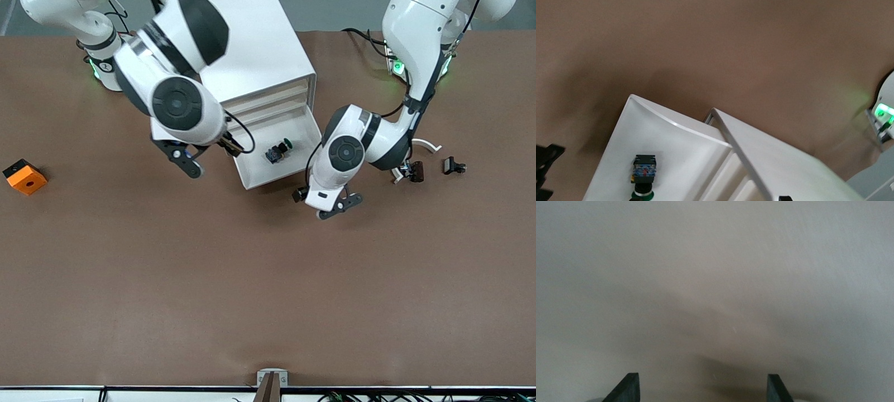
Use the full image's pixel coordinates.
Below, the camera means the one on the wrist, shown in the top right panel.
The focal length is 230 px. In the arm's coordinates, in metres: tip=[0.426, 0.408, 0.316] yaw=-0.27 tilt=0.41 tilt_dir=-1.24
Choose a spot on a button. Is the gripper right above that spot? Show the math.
Button: at (644, 176)
Where the gripper would land: (678, 79)
Gap right in the image ≈ -0.079 m
Gap up in the image ≈ -0.133 m
Image right, in the arm's axes = (cos(yaw), sin(yaw)) = (cos(-0.27), sin(-0.27)) = (0.964, -0.267)
Image up, in the arm's axes = (-sin(yaw), cos(yaw)) = (0.267, 0.964)
Move = gap right · image right + gap up · image up = -0.079 · (0.964, -0.267) + (-0.133) · (0.267, 0.964) = (-0.112, -0.107) m
Target = tip + move = (0.426, 0.408) + (-0.112, -0.107) = (0.314, 0.301) m
Length of the move = √((-0.112)² + (-0.107)²) = 0.155 m
Lined up (within 0.02 m)? 0.155 ≥ 0.02, so no
